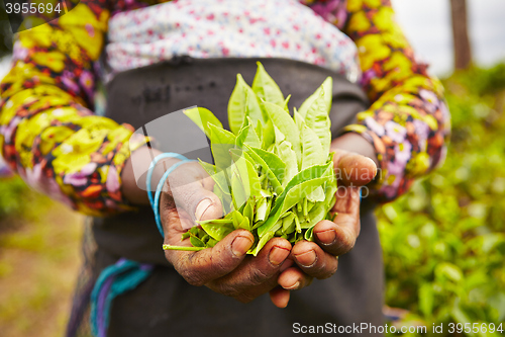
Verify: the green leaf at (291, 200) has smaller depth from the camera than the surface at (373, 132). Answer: Yes
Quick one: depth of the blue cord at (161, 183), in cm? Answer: 35.6 centimetres
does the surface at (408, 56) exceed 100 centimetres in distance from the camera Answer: No
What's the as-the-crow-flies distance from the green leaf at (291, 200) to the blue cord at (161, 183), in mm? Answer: 110 millimetres
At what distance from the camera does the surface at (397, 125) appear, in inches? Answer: 17.4 inches
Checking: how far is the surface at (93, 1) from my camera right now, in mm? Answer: 466 millimetres
